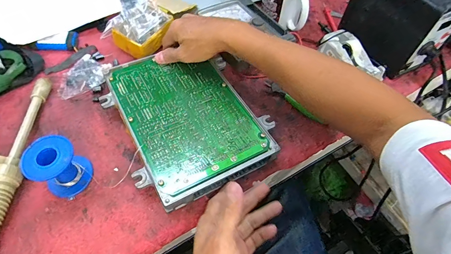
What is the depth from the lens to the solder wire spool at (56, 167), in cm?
33.8
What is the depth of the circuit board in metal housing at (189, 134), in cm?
41.5
